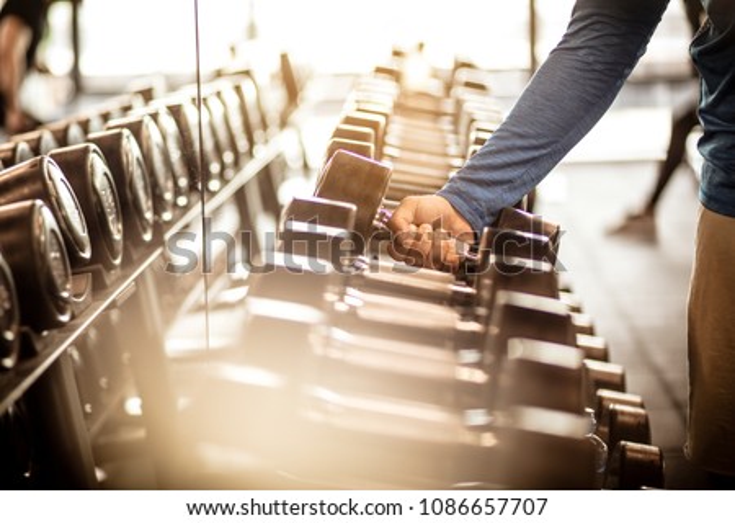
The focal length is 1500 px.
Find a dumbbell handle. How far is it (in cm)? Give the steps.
Pixel: (461, 245)
Opposite edges: (374, 219), (479, 259)
Size in the image = √((479 - 374)² + (259 - 219)²) = 112 px
True size ≈ 12.0 cm
Distance = focal length × true size / size in the image = 1500 × 12.0 / 112 = 160.7 cm
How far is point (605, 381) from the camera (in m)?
2.30
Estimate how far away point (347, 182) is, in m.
1.59
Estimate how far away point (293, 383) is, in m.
1.27
